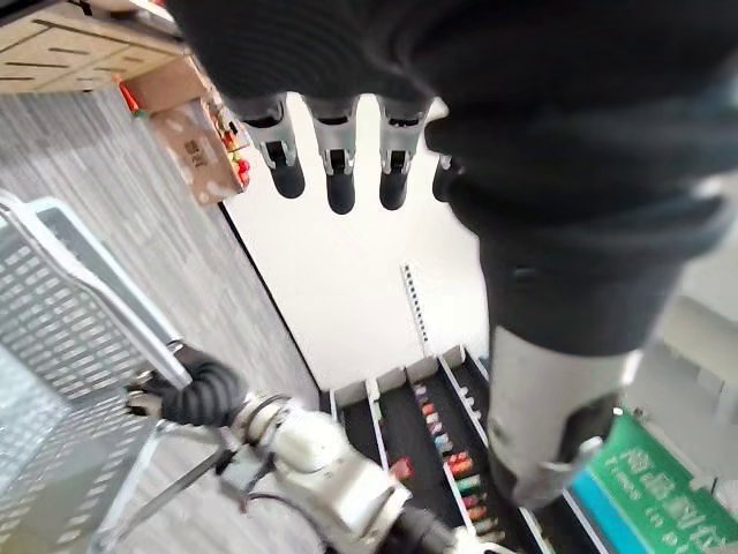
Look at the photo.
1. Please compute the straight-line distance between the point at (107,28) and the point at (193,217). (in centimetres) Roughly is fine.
121 centimetres
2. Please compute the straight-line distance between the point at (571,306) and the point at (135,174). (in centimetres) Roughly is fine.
172 centimetres
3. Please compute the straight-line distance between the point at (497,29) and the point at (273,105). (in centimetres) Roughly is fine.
6 centimetres
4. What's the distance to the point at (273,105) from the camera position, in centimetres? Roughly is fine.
9 centimetres
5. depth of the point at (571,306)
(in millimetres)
92 millimetres
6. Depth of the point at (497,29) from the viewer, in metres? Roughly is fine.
0.06 metres
